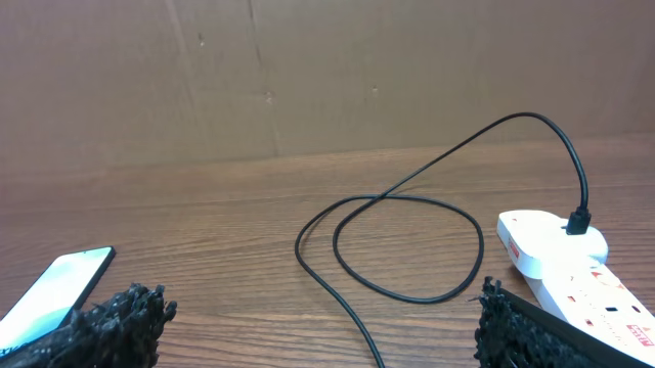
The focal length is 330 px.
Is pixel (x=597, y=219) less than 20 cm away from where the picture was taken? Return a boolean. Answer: false
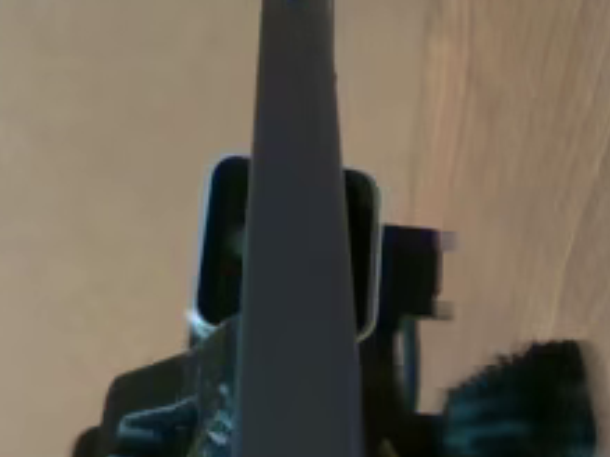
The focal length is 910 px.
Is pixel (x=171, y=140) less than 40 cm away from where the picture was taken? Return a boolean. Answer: false
